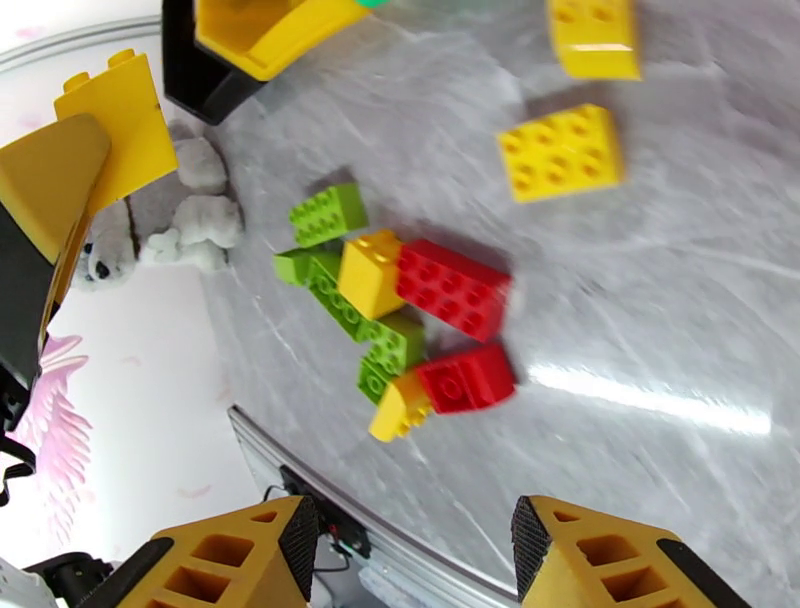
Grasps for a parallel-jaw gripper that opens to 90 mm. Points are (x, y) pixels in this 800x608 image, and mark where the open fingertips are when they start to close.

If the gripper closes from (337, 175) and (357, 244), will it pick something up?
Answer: Yes

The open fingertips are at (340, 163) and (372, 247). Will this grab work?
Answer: No

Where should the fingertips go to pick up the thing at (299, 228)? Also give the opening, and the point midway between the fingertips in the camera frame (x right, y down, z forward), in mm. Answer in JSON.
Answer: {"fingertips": [[328, 180], [353, 245]], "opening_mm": 50, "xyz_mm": [-49, -64, 285]}

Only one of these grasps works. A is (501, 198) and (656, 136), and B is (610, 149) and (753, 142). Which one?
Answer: A

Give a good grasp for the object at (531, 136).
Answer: [[550, 96], [582, 215]]

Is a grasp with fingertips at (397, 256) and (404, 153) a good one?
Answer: No

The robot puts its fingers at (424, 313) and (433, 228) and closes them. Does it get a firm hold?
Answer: Yes

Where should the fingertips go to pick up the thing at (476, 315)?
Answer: [[391, 221], [396, 315]]

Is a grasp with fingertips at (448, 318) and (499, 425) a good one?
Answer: Yes

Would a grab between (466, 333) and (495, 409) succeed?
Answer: Yes

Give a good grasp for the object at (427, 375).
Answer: [[456, 330], [489, 414]]

